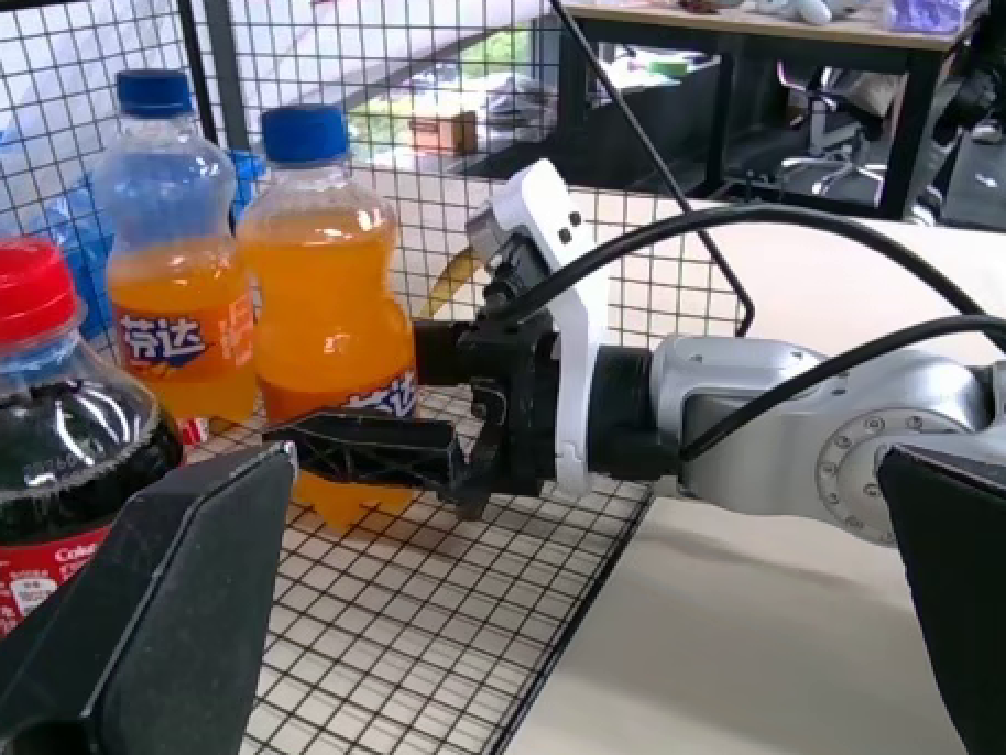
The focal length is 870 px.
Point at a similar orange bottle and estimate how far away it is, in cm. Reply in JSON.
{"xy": [172, 271], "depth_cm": 36.5}
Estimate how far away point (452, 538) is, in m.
0.35
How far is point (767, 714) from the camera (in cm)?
27.7
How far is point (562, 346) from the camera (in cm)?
29.6
